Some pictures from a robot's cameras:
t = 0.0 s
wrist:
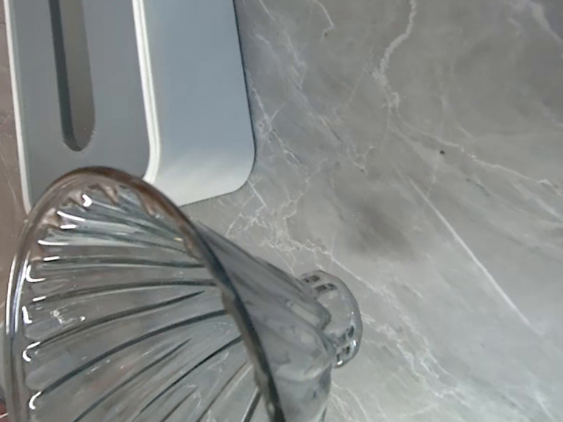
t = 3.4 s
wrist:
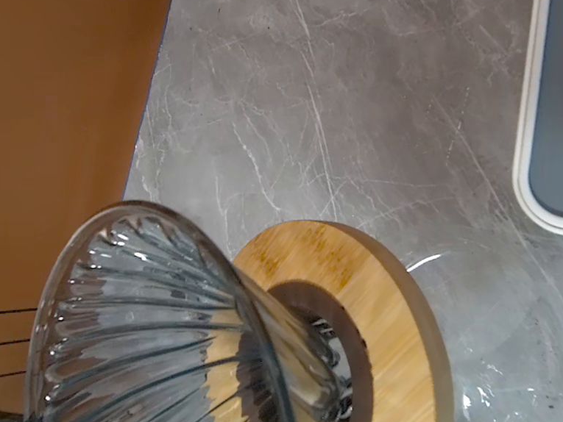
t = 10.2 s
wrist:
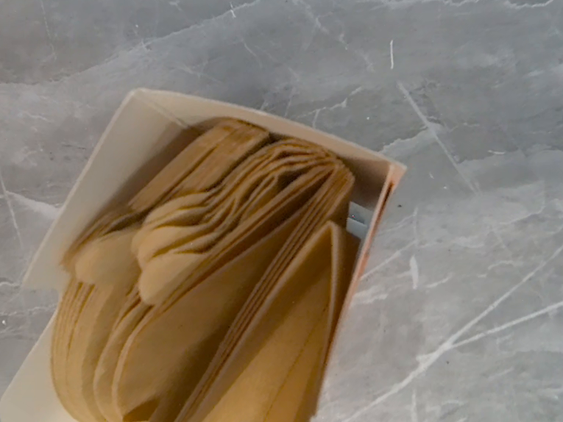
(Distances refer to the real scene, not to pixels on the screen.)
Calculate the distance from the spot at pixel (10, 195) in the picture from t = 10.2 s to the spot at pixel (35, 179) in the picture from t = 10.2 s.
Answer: approx. 0.012 metres
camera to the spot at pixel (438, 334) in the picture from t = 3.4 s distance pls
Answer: approx. 0.144 metres
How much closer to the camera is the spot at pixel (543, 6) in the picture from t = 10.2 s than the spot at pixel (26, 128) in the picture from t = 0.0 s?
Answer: 0.081 metres
